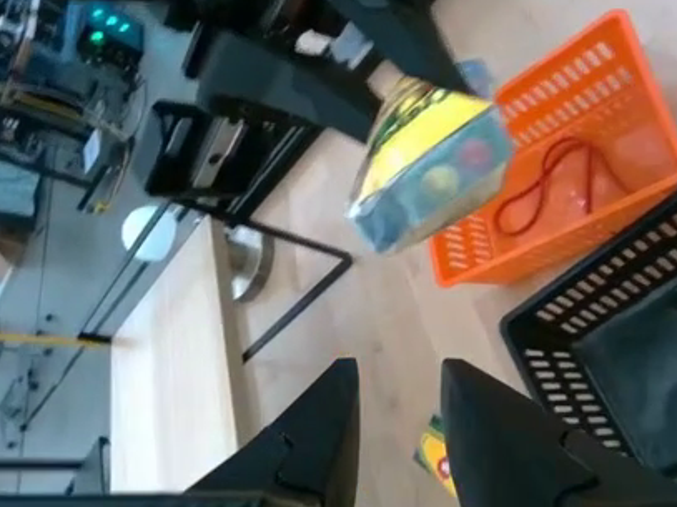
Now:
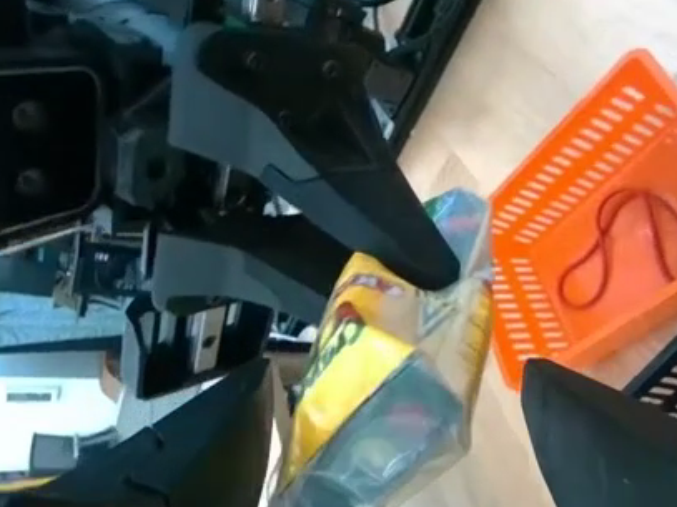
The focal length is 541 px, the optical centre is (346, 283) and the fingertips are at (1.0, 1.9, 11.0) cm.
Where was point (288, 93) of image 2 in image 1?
out of view
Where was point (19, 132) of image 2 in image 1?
out of view
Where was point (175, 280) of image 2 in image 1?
[224, 77]
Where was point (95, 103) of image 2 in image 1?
out of view
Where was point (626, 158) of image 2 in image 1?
[581, 111]
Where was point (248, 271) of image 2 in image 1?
[294, 84]
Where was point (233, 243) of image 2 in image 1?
[285, 57]
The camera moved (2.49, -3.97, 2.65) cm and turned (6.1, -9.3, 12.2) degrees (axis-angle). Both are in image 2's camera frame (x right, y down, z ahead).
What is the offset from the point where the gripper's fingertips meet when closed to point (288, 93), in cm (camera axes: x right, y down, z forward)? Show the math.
Match in image 1: out of view, so can't triangulate
Depth: about 13.4 cm
Right of the camera = (x - centre x) * depth / focal length = (288 - 346) * 13.4 / 541 = -1.4 cm
Down from the camera = (y - centre y) * depth / focal length = (93 - 283) * 13.4 / 541 = -4.7 cm
Offset = (right, down, depth) - fingertips = (-1.4, -4.7, 13.4) - (1.0, 1.9, 11.0) = (-2.4, -6.6, 2.4) cm
Between the fingers? no
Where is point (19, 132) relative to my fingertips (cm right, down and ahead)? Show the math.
Match in image 1: out of view, so can't triangulate
Depth: about 12.6 cm
Right of the camera = (x - centre x) * depth / focal length = (19 - 346) * 12.6 / 541 = -7.6 cm
Down from the camera = (y - centre y) * depth / focal length = (132 - 283) * 12.6 / 541 = -3.5 cm
Offset = (right, down, depth) - fingertips = (-7.6, -3.5, 12.6) - (1.0, 1.9, 11.0) = (-8.6, -5.4, 1.6) cm
Between the fingers? no
